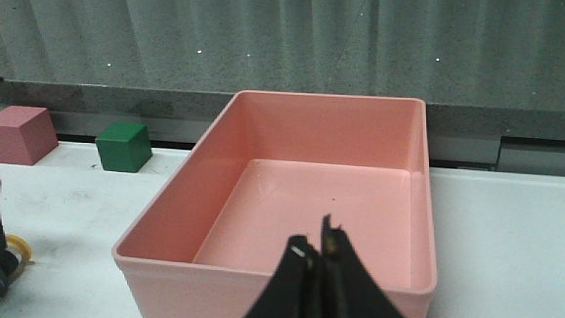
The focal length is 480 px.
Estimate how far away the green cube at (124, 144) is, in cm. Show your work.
Real size ~ 6.7 cm
Edge pixels: (124, 122), (124, 171)
Apparent size = 171 - 122 = 49 px
Distance = focal length * real size / apparent size = 480 * 6.7 / 49 = 65.6 cm
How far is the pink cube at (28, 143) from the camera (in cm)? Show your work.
Real size ~ 8.3 cm
Edge pixels: (28, 107), (28, 164)
Apparent size = 164 - 107 = 57 px
Distance = focal length * real size / apparent size = 480 * 8.3 / 57 = 69.9 cm
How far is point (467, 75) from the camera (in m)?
0.679
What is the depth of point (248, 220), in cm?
54.2
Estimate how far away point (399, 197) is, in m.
0.578
